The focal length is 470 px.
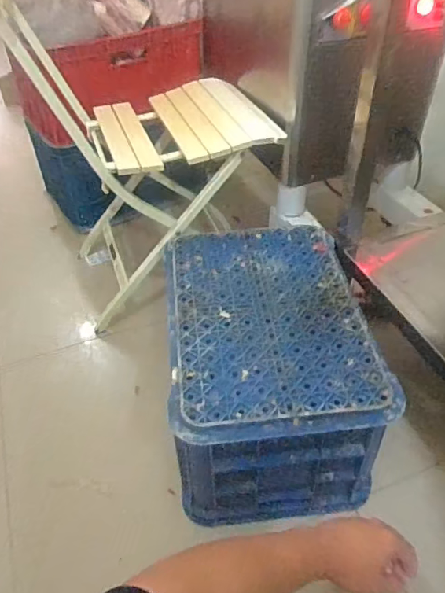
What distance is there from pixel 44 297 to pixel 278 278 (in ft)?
3.060

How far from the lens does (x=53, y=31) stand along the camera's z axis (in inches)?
44.19

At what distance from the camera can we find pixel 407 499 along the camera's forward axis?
2.915 ft

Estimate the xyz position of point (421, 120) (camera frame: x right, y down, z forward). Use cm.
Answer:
(50.3, -44.5, 120.0)

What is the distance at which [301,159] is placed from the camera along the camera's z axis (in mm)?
1155

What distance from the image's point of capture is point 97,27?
121.7 centimetres

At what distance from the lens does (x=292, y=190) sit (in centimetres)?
121.1

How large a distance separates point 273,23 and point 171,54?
11.83 inches

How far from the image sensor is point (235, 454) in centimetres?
72.1

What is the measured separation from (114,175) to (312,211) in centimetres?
53.4

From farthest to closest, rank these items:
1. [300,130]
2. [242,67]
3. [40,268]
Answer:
1. [40,268]
2. [242,67]
3. [300,130]

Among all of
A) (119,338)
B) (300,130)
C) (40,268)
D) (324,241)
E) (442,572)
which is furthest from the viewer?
(40,268)

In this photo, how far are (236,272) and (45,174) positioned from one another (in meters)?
1.031

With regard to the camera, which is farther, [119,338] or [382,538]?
[119,338]

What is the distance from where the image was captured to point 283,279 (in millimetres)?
905

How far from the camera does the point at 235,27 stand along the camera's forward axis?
1.392 meters

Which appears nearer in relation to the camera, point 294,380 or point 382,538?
point 382,538

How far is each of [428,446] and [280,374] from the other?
1.318ft

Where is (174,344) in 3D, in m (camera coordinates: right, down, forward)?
(-0.081, 0.081, 0.798)

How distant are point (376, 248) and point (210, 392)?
1.633 feet

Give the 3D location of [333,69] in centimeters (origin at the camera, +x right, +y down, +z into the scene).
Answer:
(23.7, -48.3, 100.8)

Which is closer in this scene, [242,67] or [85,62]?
[85,62]

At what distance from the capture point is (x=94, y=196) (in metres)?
1.620
